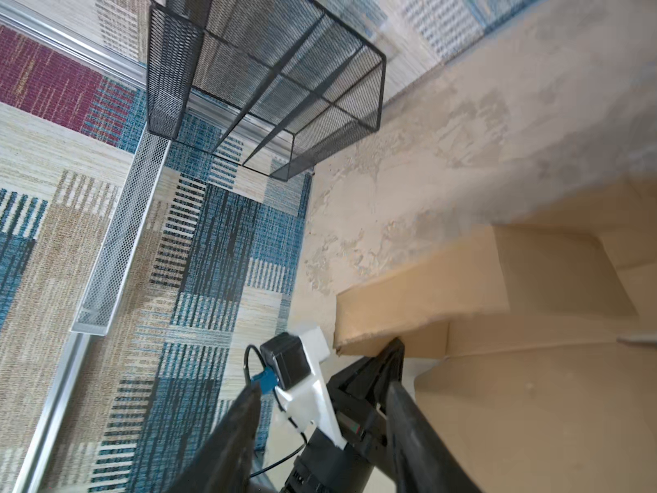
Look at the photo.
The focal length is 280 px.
To aim at the brown corrugated cardboard box at (555, 409), must I shift up or down in what my camera sees? Use a full sentence. Answer: To be aimed dead at the brown corrugated cardboard box at (555, 409), I should move in my camera view down.
Is the brown corrugated cardboard box at (555, 409) leftward or rightward of the gripper? Use a full sentence. Answer: Relative to the gripper, the brown corrugated cardboard box at (555, 409) is on the right.
The brown corrugated cardboard box at (555, 409): how far in front of the fingers, along the direction the hand points (cm)? Use a full sentence. Answer: Counting only the direction the gripper points, the brown corrugated cardboard box at (555, 409) is ahead of the jaw tips by 8.6 centimetres.
